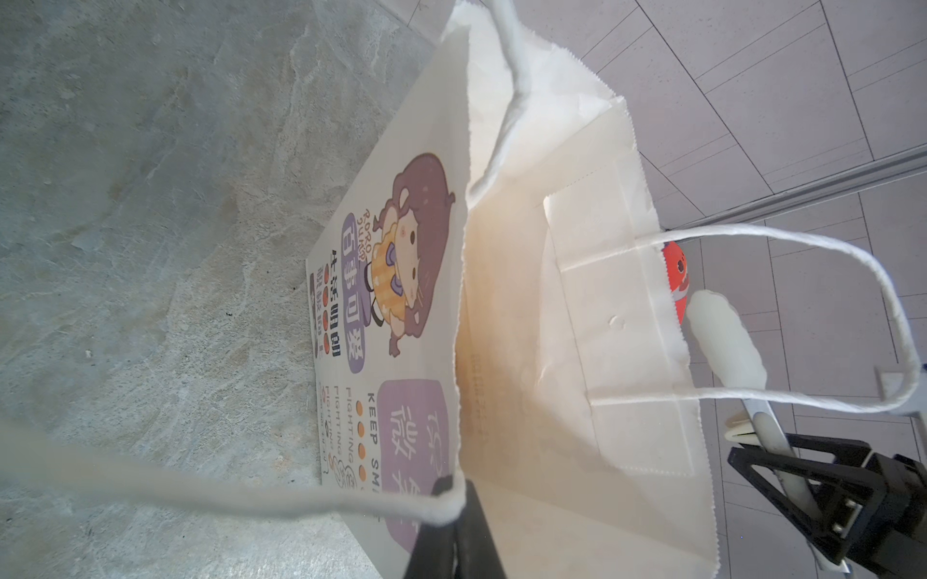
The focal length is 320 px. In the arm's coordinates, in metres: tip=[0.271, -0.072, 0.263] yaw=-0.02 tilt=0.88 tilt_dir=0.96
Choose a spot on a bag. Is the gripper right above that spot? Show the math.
Bag: at (455, 286)
Where the gripper would land: (414, 474)
Gap right in the image ≈ -0.004 m
Gap up in the image ≈ 0.054 m
Image right, in the arm's axes = (cos(yaw), sin(yaw)) = (cos(-0.02), sin(-0.02)) = (1.000, -0.020)
Image up, in the arm's axes = (-sin(yaw), cos(yaw)) = (0.020, 1.000)
Move = gap right · image right + gap up · image up = -0.004 · (1.000, -0.020) + 0.054 · (0.020, 1.000) = (-0.003, 0.054) m
New position = tip + move = (0.271, -0.072) + (-0.003, 0.054) = (0.268, -0.018) m
Distance to move = √((-0.003)² + 0.054²) = 0.054 m
Lined up (within 0.02 m)? 0.054 ≥ 0.02, so no
